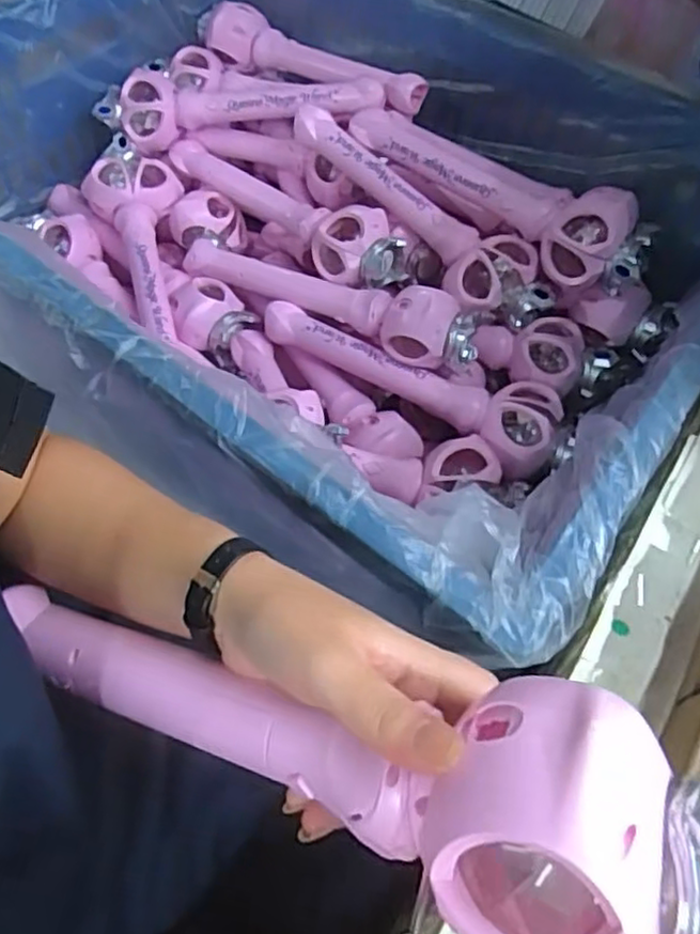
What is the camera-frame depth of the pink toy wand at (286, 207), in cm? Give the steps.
Edge pixels: (170, 159), (406, 246)
Actual span parallel to the image plane ≈ 30.8 cm
Apparent span = √((406 - 170)² + (246 - 159)²) = 252 px
Focal length ≈ 690 px
Distance = focal length · actual span / apparent span = 690 · 30.8 / 252 = 84.3 cm
